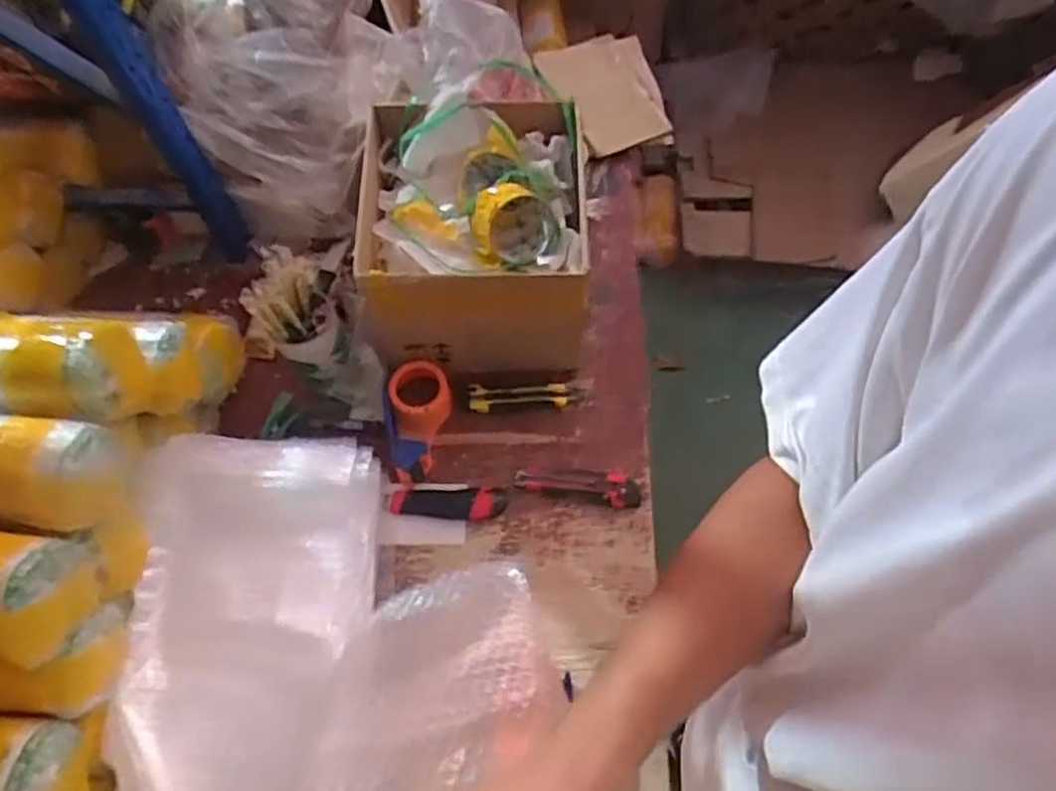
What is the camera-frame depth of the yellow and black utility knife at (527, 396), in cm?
96.4
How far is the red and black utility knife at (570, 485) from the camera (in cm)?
91.5
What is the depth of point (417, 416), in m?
0.889
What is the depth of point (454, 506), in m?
0.889
